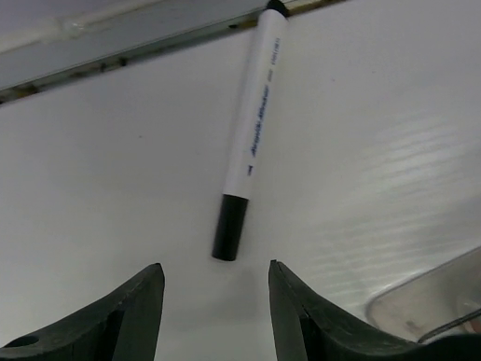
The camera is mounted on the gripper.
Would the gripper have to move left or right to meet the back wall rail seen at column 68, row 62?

left

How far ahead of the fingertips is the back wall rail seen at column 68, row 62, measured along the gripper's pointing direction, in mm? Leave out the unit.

118

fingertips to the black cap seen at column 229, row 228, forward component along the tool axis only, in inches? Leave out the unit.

1.2

